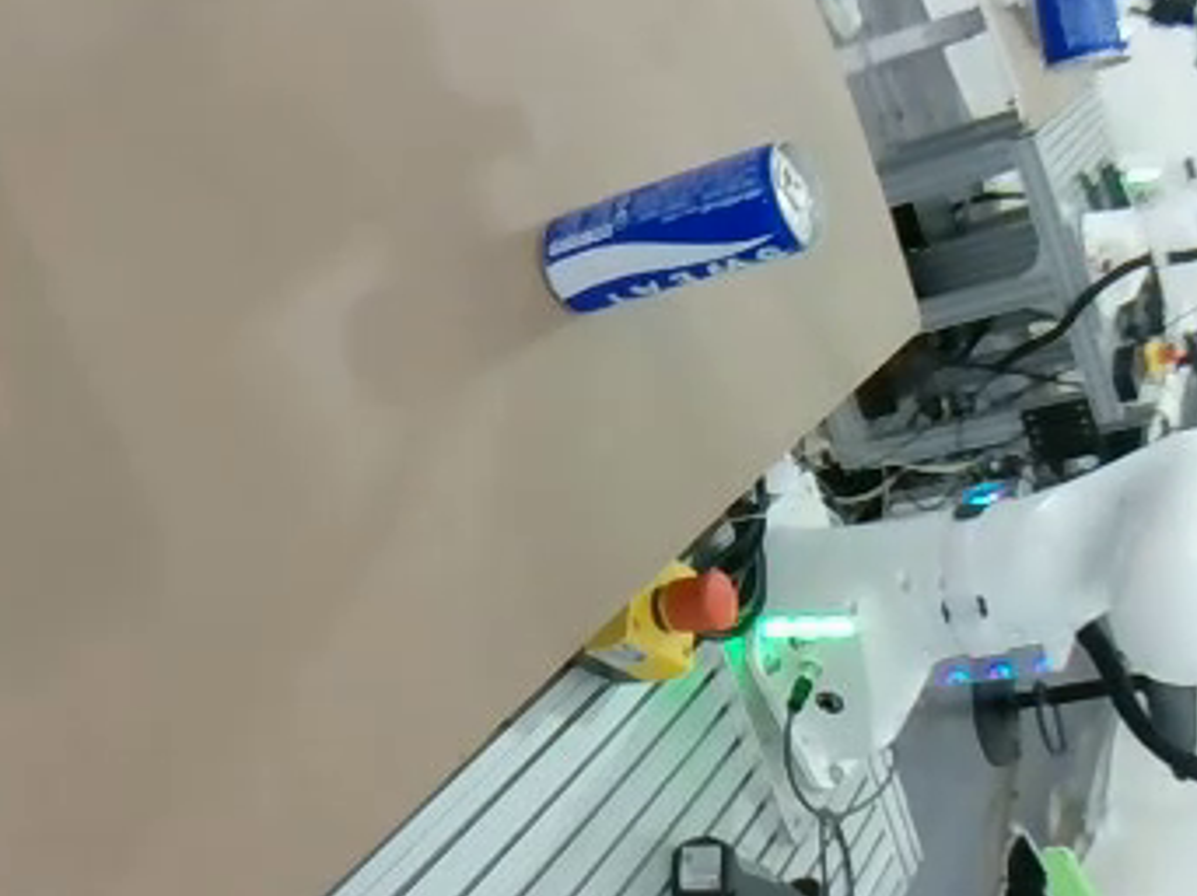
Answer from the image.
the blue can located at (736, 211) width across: 50 mm.
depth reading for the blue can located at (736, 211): 549 mm.
